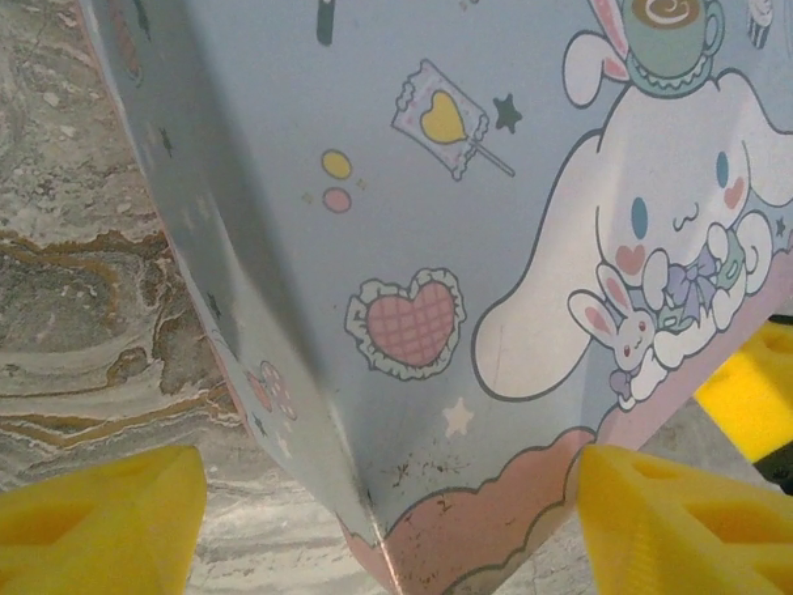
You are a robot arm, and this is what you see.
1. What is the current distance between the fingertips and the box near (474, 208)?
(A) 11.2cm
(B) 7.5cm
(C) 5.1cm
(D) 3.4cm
C
